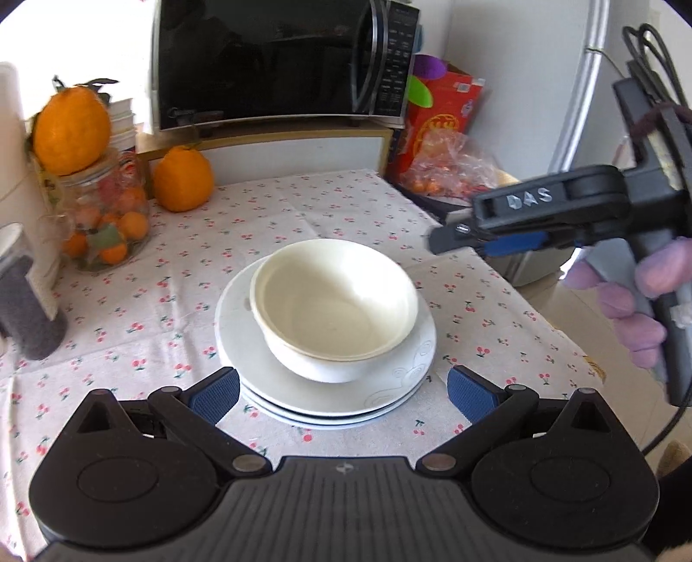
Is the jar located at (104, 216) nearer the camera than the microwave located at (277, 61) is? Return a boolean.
True
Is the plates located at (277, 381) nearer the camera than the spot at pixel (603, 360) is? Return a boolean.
True
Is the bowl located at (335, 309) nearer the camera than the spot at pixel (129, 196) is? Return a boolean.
True
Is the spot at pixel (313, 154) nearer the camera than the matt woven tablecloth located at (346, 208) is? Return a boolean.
False
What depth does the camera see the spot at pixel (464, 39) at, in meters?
0.705 meters
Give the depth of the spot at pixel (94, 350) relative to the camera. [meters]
0.232 meters
